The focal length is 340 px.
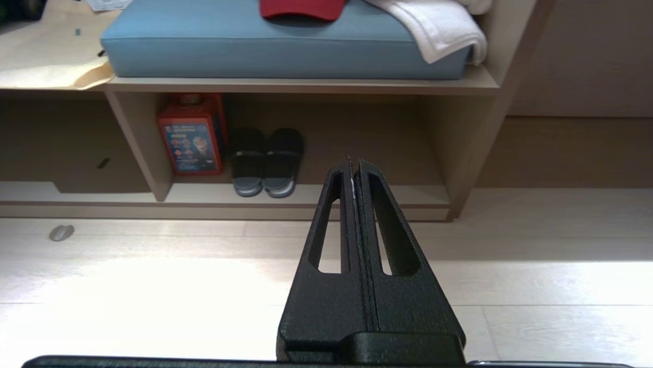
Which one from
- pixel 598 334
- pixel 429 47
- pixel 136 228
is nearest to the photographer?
pixel 429 47

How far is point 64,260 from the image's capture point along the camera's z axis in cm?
86.5

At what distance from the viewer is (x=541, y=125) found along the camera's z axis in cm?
130.6

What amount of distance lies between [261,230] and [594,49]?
1.26 metres

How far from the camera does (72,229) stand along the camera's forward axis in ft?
3.06

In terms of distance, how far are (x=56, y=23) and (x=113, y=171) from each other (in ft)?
1.30

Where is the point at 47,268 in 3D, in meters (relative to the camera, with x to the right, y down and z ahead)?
(-0.702, 0.214, 0.847)

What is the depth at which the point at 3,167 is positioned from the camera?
988 mm

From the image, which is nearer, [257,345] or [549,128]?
[257,345]

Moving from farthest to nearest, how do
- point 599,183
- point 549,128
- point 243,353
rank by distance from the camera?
point 549,128, point 599,183, point 243,353

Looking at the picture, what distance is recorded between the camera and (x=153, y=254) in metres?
0.89

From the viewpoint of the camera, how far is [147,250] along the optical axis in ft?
2.94

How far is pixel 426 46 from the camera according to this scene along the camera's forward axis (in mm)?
642

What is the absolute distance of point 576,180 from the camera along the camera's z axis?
1.11 metres

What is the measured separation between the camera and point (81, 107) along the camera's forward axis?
120.4cm

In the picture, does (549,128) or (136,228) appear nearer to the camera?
(136,228)

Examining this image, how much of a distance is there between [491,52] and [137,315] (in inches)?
38.18

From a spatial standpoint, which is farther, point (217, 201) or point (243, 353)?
point (217, 201)

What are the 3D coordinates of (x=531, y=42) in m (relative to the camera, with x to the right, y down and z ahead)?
(0.374, -0.258, 0.623)

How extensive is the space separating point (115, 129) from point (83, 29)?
368mm

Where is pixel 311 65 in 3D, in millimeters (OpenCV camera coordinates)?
(-30, -232, 673)

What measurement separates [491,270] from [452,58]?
54.3 cm

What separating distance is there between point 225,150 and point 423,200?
0.58m
